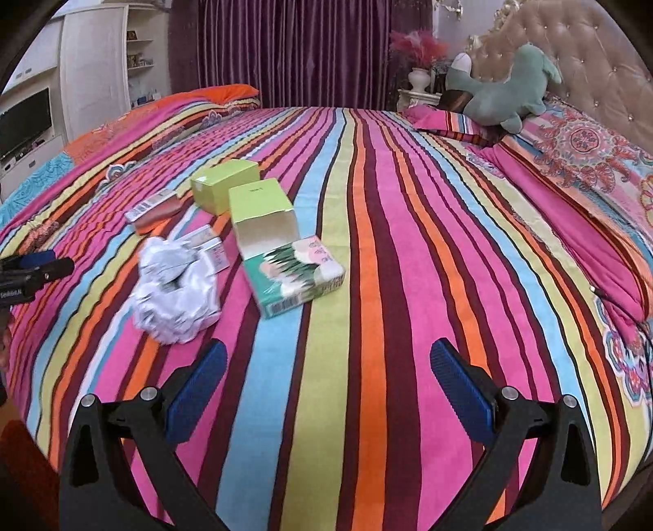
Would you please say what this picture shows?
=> It shows a bedroom seen from a gripper's camera, with small boxes and a crumpled white item lying on a brightly striped bed.
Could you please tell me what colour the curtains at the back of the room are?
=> The curtains are dark purple.
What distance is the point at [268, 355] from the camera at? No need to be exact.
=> The point at [268, 355] sits 16cm from the camera.
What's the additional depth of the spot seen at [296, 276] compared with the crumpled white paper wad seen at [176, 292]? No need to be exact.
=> The difference in camera distance, the spot seen at [296, 276] minus the crumpled white paper wad seen at [176, 292], is 5cm.
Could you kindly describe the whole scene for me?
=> A bed with a colourful striped cover fills most of the view, with several small boxes and a crumpled white item lying on it. A soft toy rests near the tufted headboard, and dark curtains and white cabinets stand in the background. Two dark gripper fingers with blue pads reach in from the bottom edge.
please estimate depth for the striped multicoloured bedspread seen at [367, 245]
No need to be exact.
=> The striped multicoloured bedspread seen at [367, 245] sits 26cm from the camera.
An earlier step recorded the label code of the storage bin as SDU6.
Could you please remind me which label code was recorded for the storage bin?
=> The recorded label code was SDU6.
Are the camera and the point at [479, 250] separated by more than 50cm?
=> no
